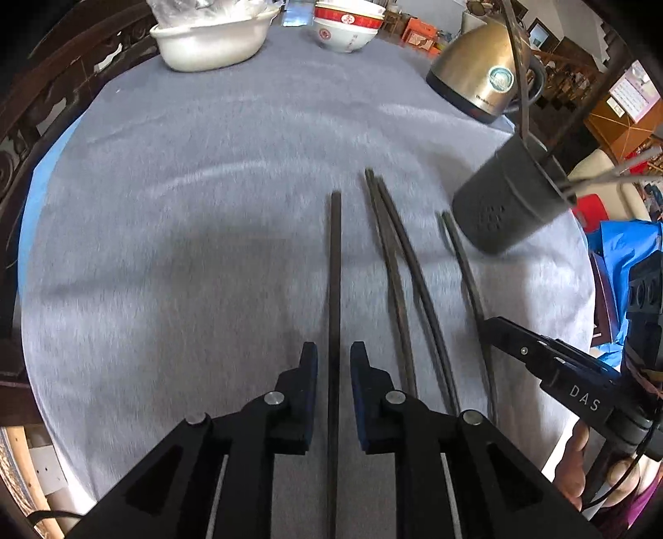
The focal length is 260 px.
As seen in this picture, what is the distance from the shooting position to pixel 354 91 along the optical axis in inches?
9.69

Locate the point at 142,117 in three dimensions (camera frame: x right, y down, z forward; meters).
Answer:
(-0.198, -0.176, 0.168)

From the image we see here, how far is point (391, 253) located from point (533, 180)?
120 millimetres

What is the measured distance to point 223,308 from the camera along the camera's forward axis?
0.137m

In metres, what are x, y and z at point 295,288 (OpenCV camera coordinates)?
(-0.021, 0.002, 0.151)

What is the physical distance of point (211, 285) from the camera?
139 mm

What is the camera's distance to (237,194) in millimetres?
163

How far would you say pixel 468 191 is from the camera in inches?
7.34

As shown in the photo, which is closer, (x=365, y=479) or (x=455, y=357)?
(x=365, y=479)

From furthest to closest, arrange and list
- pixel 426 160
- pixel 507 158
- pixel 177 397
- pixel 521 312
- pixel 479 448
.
pixel 426 160 → pixel 521 312 → pixel 507 158 → pixel 177 397 → pixel 479 448

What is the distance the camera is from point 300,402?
0.077 metres

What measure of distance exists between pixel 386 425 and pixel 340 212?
143 mm

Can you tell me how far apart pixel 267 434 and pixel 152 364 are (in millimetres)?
100

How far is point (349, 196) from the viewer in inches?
7.22

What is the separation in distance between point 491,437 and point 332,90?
0.332m

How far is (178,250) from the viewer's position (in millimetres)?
140

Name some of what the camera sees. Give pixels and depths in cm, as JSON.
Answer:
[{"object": "grey tablecloth", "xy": [186, 248], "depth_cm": 14.2}, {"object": "thin dark chopstick", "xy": [335, 270], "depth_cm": 16.1}]

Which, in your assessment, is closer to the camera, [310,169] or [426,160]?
[310,169]
